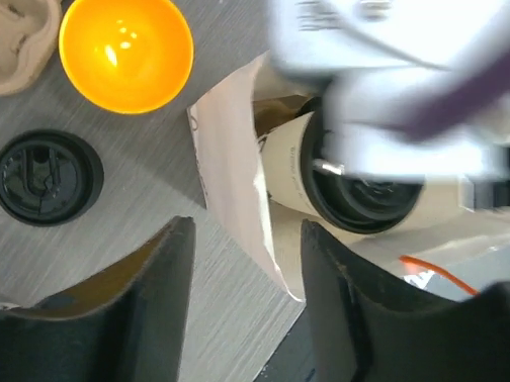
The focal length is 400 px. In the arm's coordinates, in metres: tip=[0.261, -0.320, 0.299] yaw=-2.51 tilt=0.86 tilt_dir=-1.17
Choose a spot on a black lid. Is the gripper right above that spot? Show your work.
Black lid: pixel (48, 171)
Where the gripper would land: (179, 181)
Gap right in the picture ≈ -0.119 m
Gap up in the picture ≈ 0.014 m
Picture right, in the arm's axes = (cos(yaw), sin(yaw)) = (cos(-2.51), sin(-2.51)) = (-0.807, -0.590)
Picture up, in the arm's axes = (-sin(yaw), cos(yaw)) = (0.590, -0.807)
Move = gap right × picture right + gap up × picture up = -0.119 × (-0.807, -0.590) + 0.014 × (0.590, -0.807) = (0.104, 0.059) m
Target = tip + move = (0.261, -0.320) + (0.104, 0.059) = (0.365, -0.261) m
Distance to move = √(0.104² + 0.059²) = 0.120 m
Lined up (within 0.02 m)? 0.120 ≥ 0.02, so no
